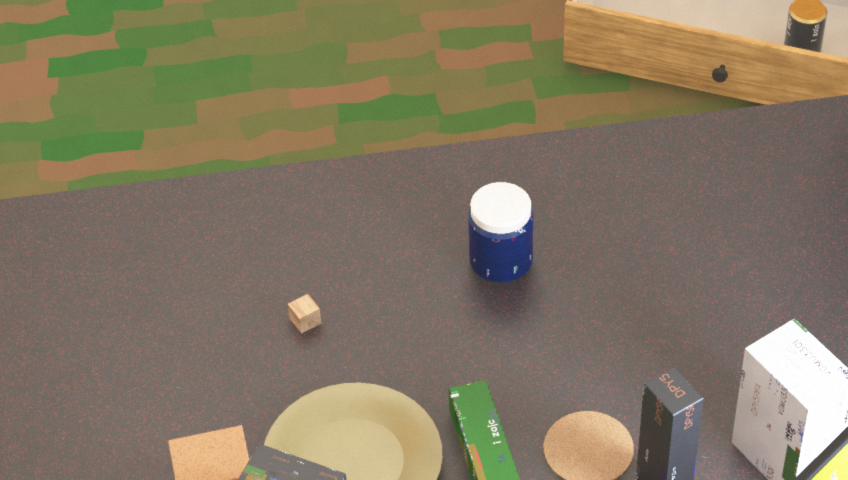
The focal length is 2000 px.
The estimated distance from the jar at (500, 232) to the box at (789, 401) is 1.4 feet.
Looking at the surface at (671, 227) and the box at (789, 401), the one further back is the surface at (671, 227).
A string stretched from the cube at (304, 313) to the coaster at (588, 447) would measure 1.2 feet.
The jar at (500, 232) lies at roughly 7.5 feet from the camera.
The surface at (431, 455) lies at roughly 7.1 feet from the camera.
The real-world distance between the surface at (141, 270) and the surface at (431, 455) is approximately 1.5 feet.
